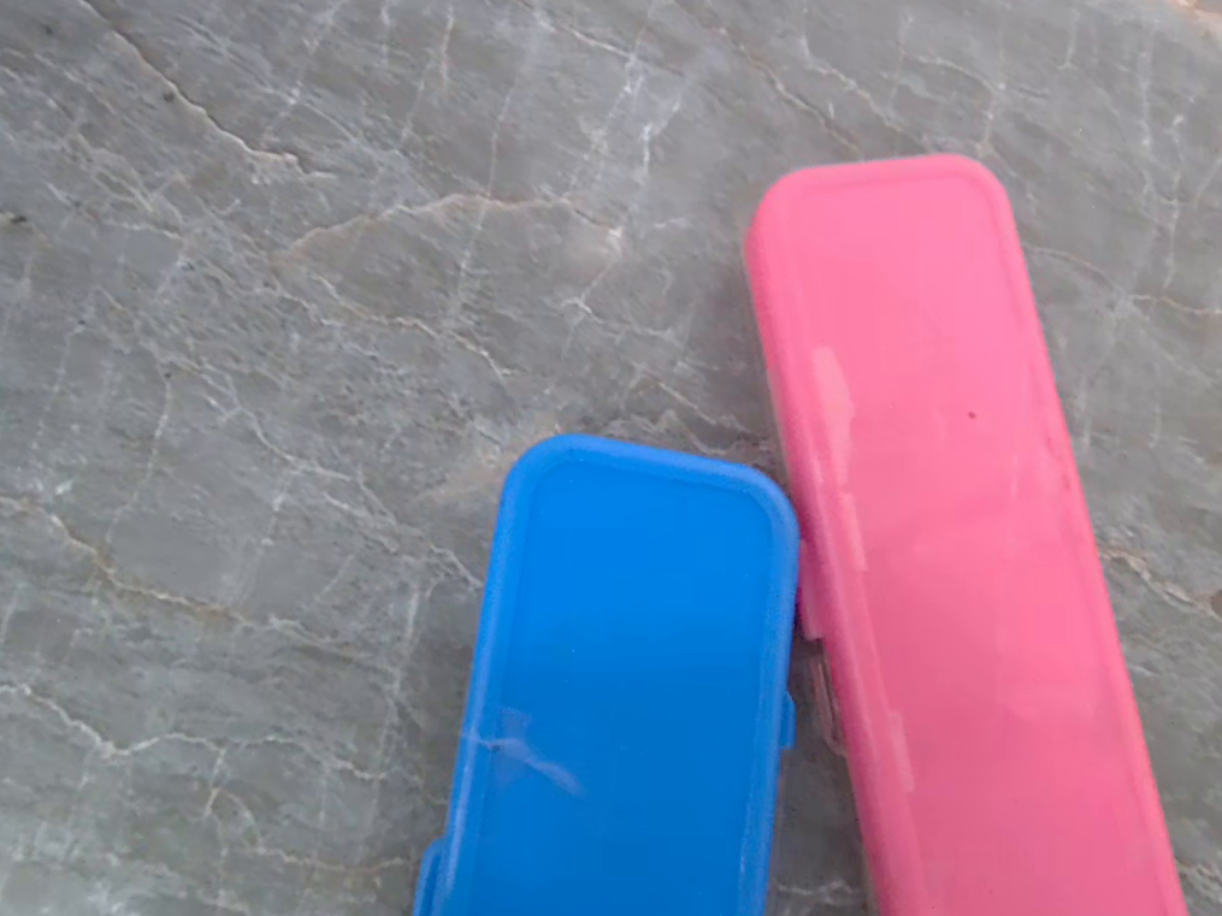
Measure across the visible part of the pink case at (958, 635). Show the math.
True span: about 4.8 cm
Edges: (831, 667), (1108, 599)
Apparent span = sqrt((1108 - 831)^2 + (667 - 599)^2) = 285 px
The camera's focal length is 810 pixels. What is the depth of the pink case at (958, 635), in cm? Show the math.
Distance from the camera = focal length * true span / apparent span = 810 * 4.8 / 285 = 13.6 cm
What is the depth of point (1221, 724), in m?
0.155
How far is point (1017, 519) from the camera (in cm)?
13.5
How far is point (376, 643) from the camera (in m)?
0.136
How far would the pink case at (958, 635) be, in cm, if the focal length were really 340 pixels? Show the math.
Distance from the camera = focal length * true span / apparent span = 340 * 4.8 / 285 = 5.7 cm
